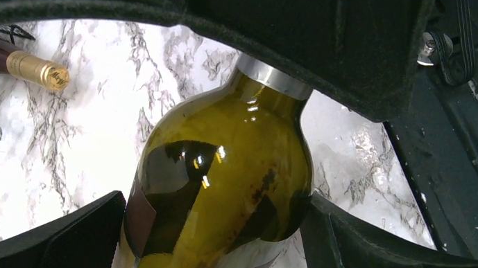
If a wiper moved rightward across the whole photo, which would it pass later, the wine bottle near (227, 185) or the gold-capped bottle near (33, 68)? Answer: the wine bottle
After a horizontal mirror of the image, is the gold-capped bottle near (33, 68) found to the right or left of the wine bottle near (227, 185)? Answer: right
